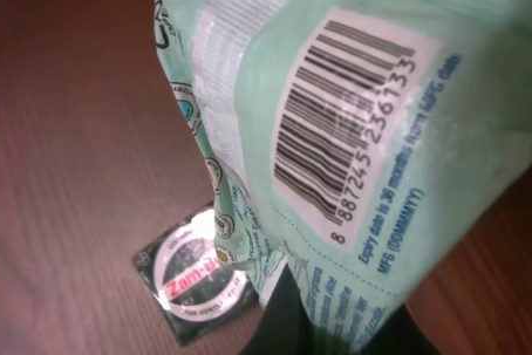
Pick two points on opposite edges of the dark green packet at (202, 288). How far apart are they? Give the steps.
Actual size ~ 6.2 cm
Edges: (169, 230), (222, 323)
Apparent size = sqrt((222 - 169)**2 + (323 - 230)**2) = 107 px
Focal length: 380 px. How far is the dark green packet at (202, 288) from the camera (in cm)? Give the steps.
Depth = focal length * actual size / apparent size = 380 * 6.2 / 107 = 22.0 cm
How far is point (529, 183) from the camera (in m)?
0.237
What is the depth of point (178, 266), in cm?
22.0
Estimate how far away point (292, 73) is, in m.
0.063
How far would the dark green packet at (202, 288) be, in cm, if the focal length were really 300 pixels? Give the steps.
Depth = focal length * actual size / apparent size = 300 * 6.2 / 107 = 17.4 cm
